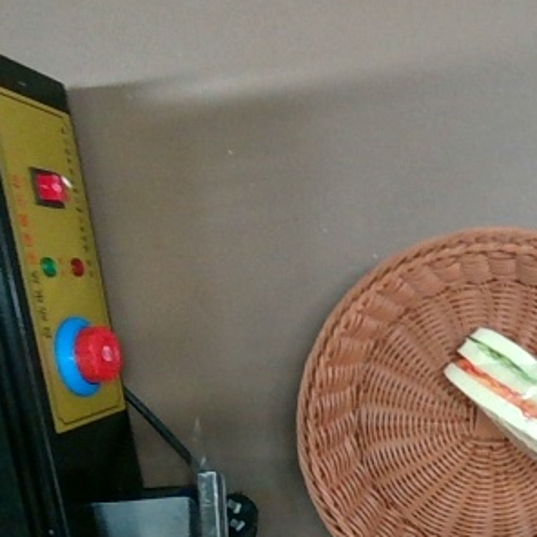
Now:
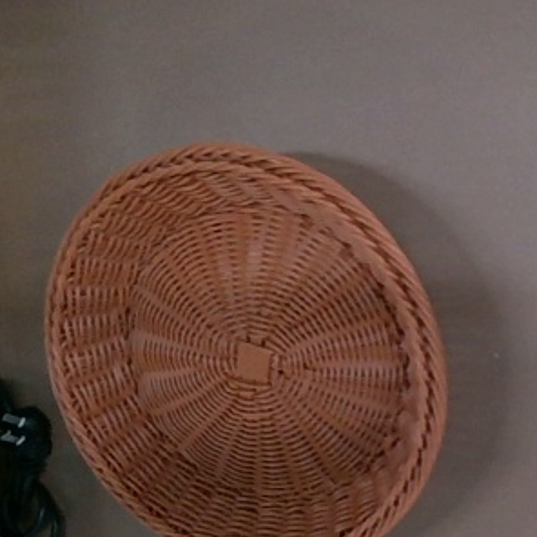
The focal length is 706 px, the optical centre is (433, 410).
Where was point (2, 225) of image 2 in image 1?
[219, 320]
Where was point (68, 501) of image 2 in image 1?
out of view
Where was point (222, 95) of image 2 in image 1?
[453, 190]
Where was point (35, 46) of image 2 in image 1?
[269, 158]
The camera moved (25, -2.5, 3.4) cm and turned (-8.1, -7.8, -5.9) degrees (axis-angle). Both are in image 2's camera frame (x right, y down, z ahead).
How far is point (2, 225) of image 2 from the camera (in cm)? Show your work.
In image 1: (219, 320)
Lens distortion: small
Corrected for the turn = (219, 320) rotated by (8.1, 7.8, 5.9) degrees = (331, 204)
Shift in x = 331 - 2 = 329 px
Pixels from centre = 331 - 433 = -102 px
Depth = (focal length * move right - pixels from centre * move ahead) / shift = (706 * 25 - (-102) * 3.4) / 329 = (17650 - (-346.8)) / 329 = 17996.8 / 329 = 54.7 cm
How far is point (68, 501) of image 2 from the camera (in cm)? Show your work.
In image 1: out of view, so can't triangulate
Depth by eye ≈ 60.9 cm
